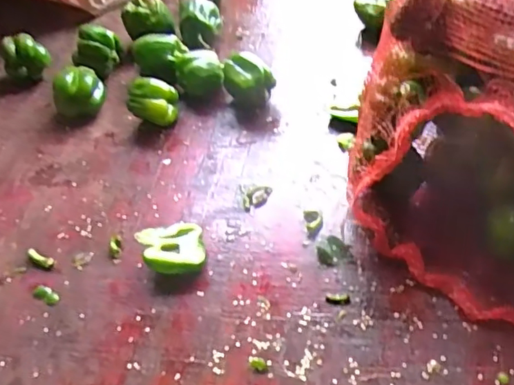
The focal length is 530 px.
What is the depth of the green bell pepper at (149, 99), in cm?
82.4
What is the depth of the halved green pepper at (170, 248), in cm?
65.6
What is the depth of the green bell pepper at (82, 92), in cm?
85.8
